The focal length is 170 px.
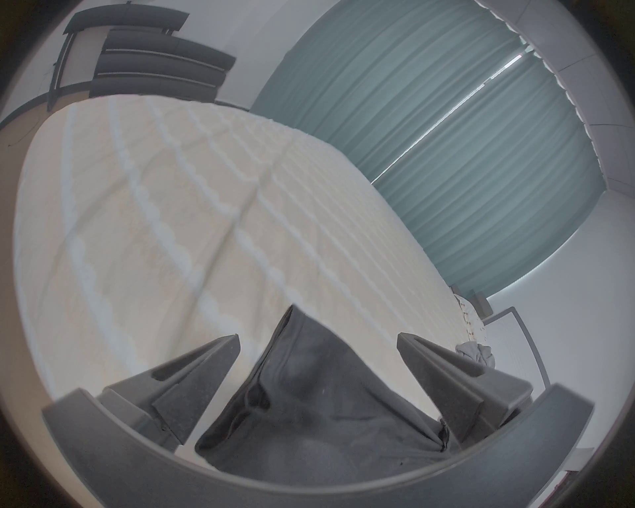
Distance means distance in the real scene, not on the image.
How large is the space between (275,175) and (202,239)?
0.702 ft

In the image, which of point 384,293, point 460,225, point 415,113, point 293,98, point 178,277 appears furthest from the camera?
point 293,98

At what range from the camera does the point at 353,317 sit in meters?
0.232

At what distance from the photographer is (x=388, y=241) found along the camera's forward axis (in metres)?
0.551

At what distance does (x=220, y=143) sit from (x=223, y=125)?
83mm

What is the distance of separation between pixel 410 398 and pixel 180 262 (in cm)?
37.1

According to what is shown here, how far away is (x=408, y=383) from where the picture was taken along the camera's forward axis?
0.228m

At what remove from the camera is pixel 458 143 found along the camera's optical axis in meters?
0.928

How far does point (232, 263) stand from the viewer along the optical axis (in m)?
0.159

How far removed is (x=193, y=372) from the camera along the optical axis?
5.0 centimetres

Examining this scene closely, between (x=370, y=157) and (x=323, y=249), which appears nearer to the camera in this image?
(x=323, y=249)

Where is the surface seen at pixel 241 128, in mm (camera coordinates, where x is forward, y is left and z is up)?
(331, 176, 298)

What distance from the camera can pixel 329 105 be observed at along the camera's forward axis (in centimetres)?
124.5

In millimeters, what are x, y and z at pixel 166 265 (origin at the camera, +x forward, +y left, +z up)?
(113, 122, -9)

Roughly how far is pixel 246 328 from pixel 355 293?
18.0cm

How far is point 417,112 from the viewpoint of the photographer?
983mm

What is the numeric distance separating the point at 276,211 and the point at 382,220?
539 mm

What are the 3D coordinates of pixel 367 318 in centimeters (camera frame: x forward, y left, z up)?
(25.1, -8.0, -10.0)

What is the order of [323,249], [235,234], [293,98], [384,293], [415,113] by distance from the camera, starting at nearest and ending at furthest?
[235,234] → [323,249] → [384,293] → [415,113] → [293,98]

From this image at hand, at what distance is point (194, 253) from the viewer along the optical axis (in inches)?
5.32

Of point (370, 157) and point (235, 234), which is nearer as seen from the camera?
point (235, 234)

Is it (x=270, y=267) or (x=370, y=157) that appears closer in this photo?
(x=270, y=267)

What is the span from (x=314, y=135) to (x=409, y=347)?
70.67 inches
